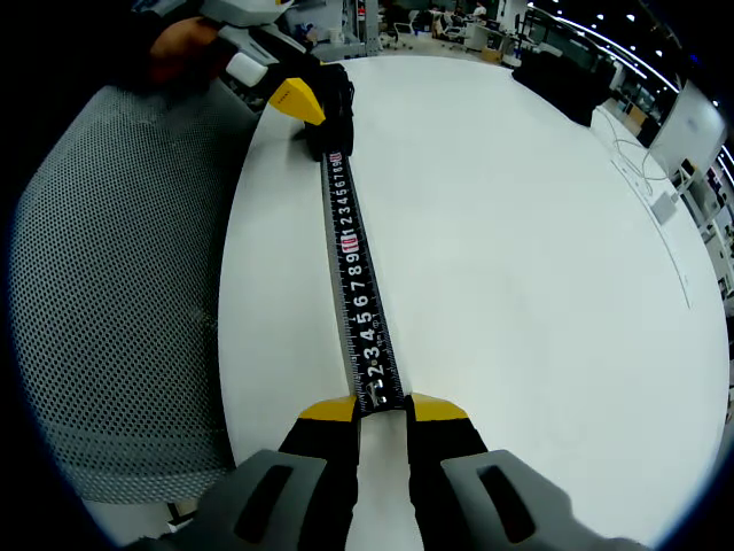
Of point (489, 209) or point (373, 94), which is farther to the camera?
point (373, 94)

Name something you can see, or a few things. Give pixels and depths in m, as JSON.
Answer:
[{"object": "numbered grey metal blade", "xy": [357, 288], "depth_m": 0.145}]

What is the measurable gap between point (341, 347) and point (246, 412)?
0.08 metres

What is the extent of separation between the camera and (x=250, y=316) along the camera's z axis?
0.487 feet

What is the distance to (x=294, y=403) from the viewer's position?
126mm

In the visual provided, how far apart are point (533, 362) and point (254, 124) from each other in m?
0.42

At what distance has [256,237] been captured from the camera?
175 mm

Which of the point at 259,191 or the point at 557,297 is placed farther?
the point at 259,191

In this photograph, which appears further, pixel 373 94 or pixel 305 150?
pixel 373 94

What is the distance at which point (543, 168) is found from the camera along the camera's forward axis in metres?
0.21

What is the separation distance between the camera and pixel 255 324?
0.480 ft

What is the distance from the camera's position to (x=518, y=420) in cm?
11.5

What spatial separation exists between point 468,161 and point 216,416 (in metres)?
0.30

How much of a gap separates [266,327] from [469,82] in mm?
504

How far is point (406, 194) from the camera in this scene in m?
0.19

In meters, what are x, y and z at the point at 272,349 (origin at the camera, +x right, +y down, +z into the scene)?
(-0.065, 0.042, 0.139)

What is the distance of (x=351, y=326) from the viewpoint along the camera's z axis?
0.442 feet

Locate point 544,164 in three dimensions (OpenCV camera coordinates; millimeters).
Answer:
(197, -138, 211)
